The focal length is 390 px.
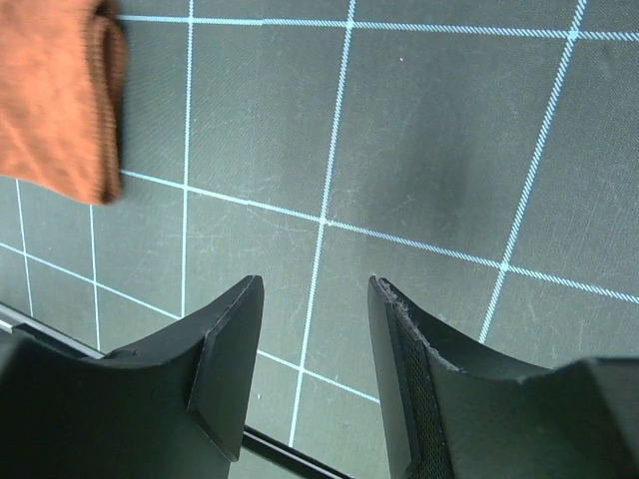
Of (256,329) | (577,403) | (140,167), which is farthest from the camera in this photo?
(140,167)

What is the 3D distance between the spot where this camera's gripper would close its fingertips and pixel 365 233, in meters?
0.087

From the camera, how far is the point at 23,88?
0.305 metres

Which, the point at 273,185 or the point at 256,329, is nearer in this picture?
the point at 256,329

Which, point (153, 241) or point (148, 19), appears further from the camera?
point (153, 241)

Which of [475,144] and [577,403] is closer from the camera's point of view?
[577,403]

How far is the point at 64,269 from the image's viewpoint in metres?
0.367

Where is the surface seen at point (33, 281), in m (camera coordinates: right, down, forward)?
(-0.294, 0.044, 0.396)

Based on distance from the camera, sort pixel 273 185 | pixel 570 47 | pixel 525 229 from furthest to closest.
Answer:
pixel 273 185
pixel 525 229
pixel 570 47

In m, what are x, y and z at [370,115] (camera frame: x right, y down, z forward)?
(0.027, -0.067, 0.211)

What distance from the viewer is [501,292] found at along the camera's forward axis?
8.01 inches

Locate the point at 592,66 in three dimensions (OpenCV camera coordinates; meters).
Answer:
(0.117, -0.074, 0.166)

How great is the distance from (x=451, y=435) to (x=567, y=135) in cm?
16.6

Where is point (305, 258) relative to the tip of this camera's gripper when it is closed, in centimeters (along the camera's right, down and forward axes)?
(-0.7, -0.5, 10.1)

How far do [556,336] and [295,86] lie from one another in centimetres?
19.5

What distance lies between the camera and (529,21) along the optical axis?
0.172 m

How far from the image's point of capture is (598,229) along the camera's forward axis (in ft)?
0.585

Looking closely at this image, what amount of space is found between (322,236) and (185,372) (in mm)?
177

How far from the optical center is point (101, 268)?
13.51 inches

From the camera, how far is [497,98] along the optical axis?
184 mm

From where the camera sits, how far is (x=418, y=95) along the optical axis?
19.9cm

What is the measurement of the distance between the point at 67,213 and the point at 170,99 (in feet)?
0.534

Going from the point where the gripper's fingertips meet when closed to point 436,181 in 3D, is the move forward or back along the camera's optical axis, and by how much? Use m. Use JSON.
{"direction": "forward", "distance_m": 0.055}

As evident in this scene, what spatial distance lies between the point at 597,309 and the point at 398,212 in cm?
10.7

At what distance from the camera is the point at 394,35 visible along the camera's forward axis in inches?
7.75

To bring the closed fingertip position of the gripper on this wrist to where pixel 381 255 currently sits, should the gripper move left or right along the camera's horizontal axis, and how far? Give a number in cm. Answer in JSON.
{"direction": "right", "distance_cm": 3.8}

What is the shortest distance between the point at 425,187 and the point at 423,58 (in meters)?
0.064
